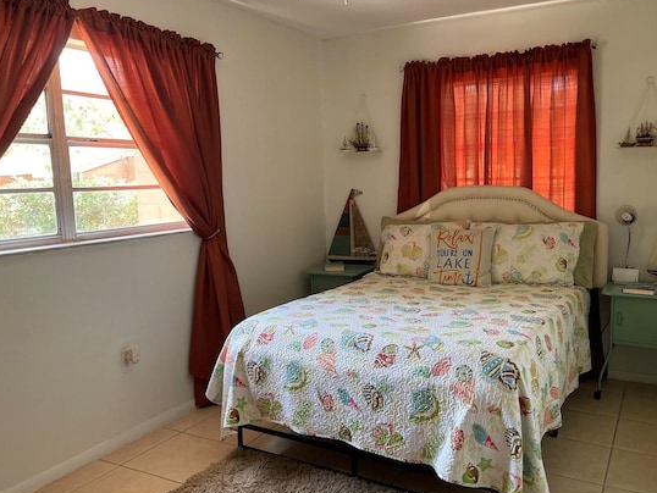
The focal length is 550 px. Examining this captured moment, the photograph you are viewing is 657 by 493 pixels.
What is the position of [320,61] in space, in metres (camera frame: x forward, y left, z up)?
(4.54, 0.06, 1.50)

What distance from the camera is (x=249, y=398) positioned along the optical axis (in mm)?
2604

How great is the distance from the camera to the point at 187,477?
260cm

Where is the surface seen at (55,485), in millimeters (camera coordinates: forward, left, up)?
(2574, 1255, -1099)

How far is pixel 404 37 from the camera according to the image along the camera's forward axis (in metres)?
4.15

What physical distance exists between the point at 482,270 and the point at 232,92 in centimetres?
196

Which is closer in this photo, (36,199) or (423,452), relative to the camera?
(423,452)

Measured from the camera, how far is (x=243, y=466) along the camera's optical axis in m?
2.65

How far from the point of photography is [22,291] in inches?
97.2

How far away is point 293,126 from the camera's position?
424 centimetres

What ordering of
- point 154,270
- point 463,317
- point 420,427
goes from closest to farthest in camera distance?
point 420,427
point 463,317
point 154,270

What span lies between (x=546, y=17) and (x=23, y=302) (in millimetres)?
3511

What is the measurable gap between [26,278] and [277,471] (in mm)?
1429

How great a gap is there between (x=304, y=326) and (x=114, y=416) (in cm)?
119

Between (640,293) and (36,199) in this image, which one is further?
(640,293)

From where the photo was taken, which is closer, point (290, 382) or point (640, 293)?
point (290, 382)

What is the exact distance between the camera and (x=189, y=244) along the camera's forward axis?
331cm

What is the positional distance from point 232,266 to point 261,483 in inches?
56.6

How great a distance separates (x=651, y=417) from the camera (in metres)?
3.05

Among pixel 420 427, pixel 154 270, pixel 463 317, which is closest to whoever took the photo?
pixel 420 427

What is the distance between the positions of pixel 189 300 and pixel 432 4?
2431 millimetres

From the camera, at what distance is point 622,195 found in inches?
140

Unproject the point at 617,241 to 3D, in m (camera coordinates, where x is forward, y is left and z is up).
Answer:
(3.61, -1.91, 0.04)
